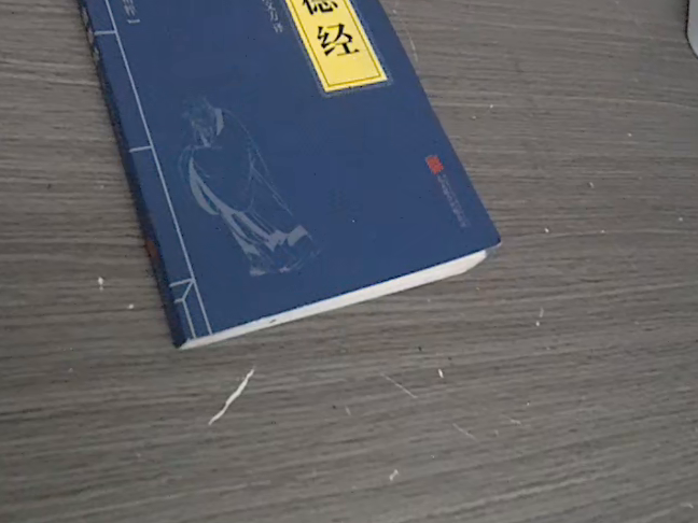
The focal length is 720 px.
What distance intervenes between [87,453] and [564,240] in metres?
0.226

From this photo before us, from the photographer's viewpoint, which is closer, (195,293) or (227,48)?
(195,293)

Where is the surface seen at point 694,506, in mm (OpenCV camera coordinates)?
(132, 88, 316)

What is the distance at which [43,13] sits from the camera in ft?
0.856

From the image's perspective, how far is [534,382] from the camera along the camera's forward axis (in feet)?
0.995

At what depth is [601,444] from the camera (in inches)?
12.07

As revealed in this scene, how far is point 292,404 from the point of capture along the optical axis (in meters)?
0.251

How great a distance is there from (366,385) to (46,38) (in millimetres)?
171

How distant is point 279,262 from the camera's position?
0.836ft

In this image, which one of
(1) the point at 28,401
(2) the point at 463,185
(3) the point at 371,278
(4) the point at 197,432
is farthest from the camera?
(2) the point at 463,185

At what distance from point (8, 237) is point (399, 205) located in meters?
0.143

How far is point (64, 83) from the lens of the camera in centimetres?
25.4

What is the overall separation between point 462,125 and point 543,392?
0.383 ft

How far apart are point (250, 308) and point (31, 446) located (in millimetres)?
79

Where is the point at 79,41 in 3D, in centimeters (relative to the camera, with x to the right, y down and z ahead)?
(-10.6, -8.1, 26.4)

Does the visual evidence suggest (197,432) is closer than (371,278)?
Yes

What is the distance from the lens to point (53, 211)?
235 mm

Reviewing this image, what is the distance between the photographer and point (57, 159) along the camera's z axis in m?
0.242

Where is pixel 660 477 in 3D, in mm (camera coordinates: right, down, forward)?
(119, 77, 314)

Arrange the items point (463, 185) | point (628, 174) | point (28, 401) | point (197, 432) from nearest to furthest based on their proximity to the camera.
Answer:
point (28, 401)
point (197, 432)
point (463, 185)
point (628, 174)

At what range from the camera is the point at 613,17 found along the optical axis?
43.9 centimetres

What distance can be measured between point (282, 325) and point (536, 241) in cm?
13.3

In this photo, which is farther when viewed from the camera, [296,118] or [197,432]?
[296,118]
